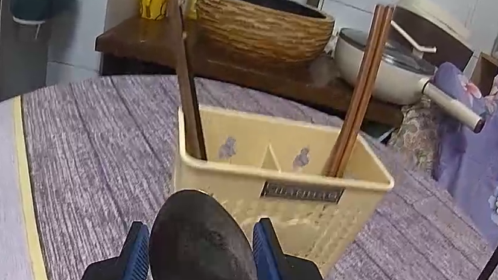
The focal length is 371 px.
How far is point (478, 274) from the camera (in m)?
0.367
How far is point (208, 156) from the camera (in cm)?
27.1
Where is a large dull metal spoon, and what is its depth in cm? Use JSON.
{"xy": [204, 249], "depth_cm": 11.0}
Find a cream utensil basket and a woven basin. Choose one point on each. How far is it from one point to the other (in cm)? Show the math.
Cream utensil basket: pixel (285, 194), depth ≈ 21.3 cm
Woven basin: pixel (261, 26), depth ≈ 82.6 cm
Offset across the image ≈ 30.1 cm
Depth offset = 82.6 - 21.3 = 61.3 cm
Distance = √(offset across the image² + depth offset²) = √(30.1² + 61.3²) = 68.3 cm
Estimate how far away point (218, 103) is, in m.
0.643
